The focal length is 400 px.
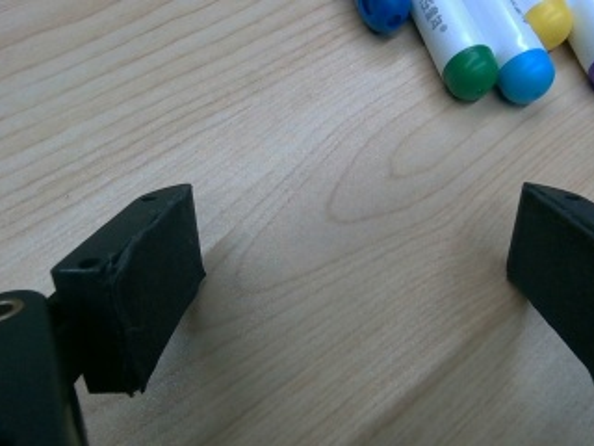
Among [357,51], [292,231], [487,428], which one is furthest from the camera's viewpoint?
[357,51]

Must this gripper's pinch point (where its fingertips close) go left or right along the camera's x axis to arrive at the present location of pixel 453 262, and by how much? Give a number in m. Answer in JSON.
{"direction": "right", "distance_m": 0.025}

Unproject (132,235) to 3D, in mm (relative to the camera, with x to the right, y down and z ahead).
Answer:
(-28, 2, 70)

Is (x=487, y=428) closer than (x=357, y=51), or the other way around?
(x=487, y=428)

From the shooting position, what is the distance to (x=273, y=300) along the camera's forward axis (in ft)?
0.324

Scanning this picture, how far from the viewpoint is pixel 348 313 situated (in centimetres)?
9.6

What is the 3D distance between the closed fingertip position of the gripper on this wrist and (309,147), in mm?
22

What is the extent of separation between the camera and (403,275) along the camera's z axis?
0.099 meters

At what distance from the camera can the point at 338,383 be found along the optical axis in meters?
0.090

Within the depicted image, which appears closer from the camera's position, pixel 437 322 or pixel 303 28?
pixel 437 322

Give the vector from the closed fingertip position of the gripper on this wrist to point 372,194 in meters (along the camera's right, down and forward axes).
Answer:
(0.006, -0.003, 0.002)

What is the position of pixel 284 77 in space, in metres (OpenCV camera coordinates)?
(-0.004, -0.046, 0.127)

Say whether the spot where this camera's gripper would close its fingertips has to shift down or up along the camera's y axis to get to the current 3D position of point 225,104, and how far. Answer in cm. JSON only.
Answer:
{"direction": "up", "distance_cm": 3.1}

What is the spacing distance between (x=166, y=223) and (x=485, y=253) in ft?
0.250

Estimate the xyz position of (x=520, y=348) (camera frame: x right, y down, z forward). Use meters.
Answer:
(0.052, 0.029, 0.089)

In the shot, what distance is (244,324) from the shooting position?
9.7cm

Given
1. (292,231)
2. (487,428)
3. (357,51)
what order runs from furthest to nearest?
1. (357,51)
2. (292,231)
3. (487,428)

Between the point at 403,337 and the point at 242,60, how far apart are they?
98 millimetres

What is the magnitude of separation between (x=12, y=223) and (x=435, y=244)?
111 mm

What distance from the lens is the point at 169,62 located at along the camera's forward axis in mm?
133

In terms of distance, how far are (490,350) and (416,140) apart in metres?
0.060

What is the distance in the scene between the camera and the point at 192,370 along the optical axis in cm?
9.3

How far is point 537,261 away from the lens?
8.0 cm

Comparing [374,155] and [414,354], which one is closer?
[414,354]

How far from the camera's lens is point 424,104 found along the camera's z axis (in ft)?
0.392

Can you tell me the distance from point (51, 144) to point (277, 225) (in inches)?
2.81

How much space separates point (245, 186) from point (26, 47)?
0.302ft
